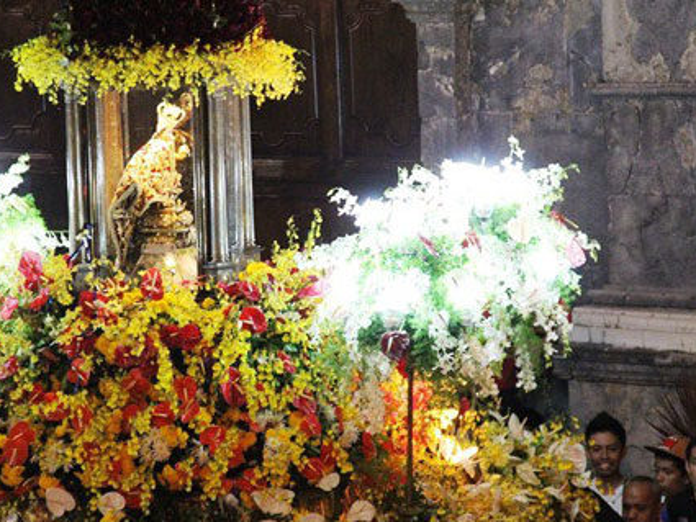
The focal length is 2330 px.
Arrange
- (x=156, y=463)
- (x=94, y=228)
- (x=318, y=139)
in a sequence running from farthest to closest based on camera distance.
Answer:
(x=318, y=139)
(x=94, y=228)
(x=156, y=463)

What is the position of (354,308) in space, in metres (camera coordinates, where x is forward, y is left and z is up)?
(8.83, -0.02, -0.18)

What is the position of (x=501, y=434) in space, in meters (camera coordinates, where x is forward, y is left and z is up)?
(9.12, -0.60, -0.68)

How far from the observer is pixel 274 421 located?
8.82m

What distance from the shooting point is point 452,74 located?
12123mm

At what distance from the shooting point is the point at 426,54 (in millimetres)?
12206

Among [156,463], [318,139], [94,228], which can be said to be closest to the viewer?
[156,463]

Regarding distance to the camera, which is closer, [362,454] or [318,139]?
[362,454]

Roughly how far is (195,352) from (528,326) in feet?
4.19

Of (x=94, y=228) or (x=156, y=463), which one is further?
(x=94, y=228)

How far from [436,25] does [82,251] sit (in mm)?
2668

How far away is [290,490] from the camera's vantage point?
880 cm

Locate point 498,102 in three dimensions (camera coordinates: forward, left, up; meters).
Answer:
(12.02, -0.78, 0.82)

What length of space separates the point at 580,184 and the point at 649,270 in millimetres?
700

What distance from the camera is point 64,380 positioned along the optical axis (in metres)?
8.90

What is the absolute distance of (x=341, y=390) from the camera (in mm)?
8908

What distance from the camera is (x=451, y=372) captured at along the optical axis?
29.5 feet

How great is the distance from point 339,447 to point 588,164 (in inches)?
132

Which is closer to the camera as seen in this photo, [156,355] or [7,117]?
[156,355]

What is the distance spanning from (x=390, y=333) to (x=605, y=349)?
2919 millimetres

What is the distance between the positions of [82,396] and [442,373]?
137 centimetres

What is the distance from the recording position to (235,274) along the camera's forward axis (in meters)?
10.3

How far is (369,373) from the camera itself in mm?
8863
